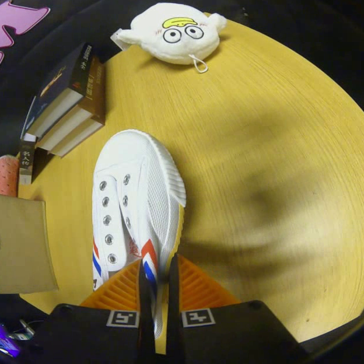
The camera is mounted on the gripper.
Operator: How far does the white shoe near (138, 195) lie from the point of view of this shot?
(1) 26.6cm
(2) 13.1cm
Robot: (2)
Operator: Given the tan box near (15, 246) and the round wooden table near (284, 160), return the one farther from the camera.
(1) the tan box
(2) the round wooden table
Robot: (1)
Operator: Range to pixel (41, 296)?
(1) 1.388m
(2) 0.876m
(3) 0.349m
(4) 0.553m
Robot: (3)
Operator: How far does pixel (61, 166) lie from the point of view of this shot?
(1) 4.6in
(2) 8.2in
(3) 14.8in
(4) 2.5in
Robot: (3)
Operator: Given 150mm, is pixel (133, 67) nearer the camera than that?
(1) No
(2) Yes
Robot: (1)
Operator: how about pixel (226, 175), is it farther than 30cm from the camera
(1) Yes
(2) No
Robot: (2)
